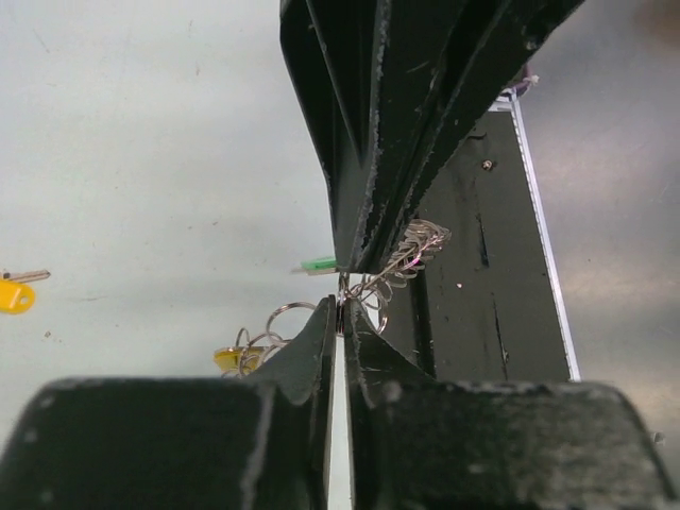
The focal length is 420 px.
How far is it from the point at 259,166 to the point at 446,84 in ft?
0.998

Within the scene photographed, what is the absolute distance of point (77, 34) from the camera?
1.300ft

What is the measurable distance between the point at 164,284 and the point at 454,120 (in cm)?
28.7

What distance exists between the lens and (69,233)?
12.86 inches

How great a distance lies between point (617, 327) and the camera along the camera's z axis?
1.191 feet

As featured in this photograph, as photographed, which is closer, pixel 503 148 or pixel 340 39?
pixel 340 39

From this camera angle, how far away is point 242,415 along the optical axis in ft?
0.109

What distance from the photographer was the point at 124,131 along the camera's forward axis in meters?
0.366

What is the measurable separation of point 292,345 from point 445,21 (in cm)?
7.6

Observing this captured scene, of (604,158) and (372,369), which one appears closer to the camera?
(372,369)

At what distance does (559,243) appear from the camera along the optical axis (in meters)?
0.385

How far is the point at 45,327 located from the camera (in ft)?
0.981

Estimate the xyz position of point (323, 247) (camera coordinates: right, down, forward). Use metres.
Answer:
(-0.017, -0.010, 0.355)

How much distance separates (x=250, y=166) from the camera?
372mm

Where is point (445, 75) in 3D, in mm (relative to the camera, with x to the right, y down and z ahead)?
(22, -39, 88)

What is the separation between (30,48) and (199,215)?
236 mm
